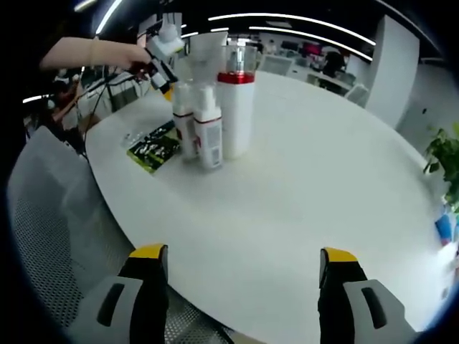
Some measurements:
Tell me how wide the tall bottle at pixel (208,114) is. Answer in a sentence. A gripper closing on the tall bottle at pixel (208,114) needs an opening of about 30 millimeters.
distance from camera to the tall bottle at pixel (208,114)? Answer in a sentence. The tall bottle at pixel (208,114) has a depth from the camera of 149 millimeters.
